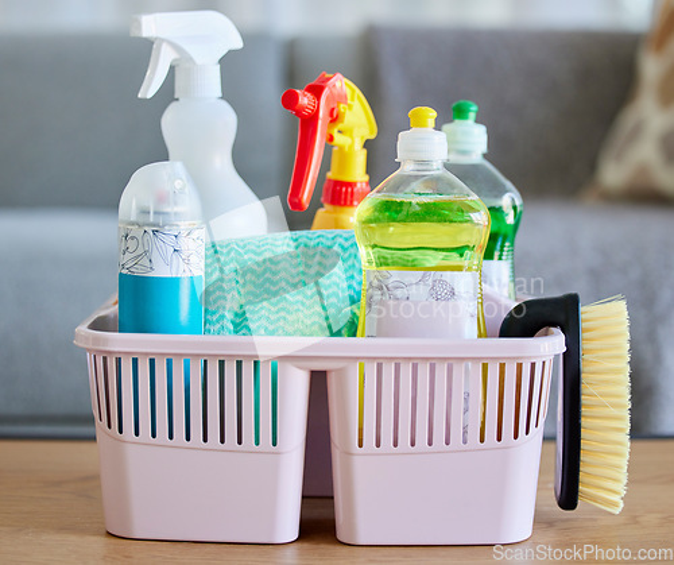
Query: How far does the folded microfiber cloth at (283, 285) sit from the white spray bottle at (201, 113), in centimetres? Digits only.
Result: 15.3
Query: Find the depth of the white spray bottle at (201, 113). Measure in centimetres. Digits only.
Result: 93.8
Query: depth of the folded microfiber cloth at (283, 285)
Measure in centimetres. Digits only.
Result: 86.4
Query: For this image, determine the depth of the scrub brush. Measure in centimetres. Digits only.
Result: 84.2
